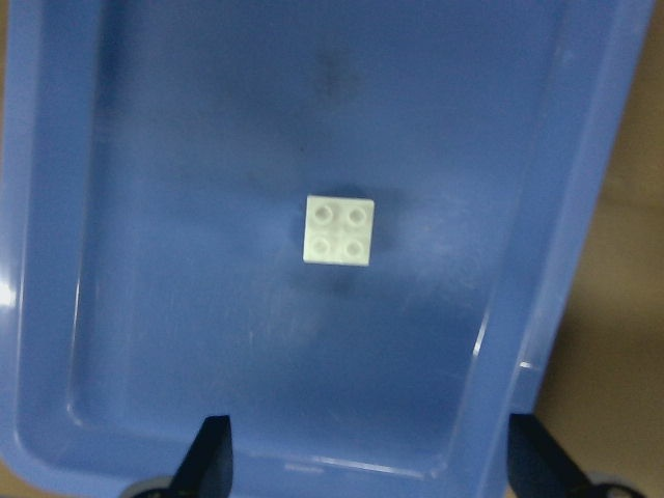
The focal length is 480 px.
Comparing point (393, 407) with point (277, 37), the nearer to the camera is point (277, 37).
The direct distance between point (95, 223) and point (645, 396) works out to 34.7cm.
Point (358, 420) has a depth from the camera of 29.5cm.
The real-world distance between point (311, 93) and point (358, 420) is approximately 19.4cm.
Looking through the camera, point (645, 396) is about 29.9cm away.
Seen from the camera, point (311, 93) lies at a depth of 25.7cm.
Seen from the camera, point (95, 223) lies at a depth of 27.1cm.
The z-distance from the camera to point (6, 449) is 25.1cm.
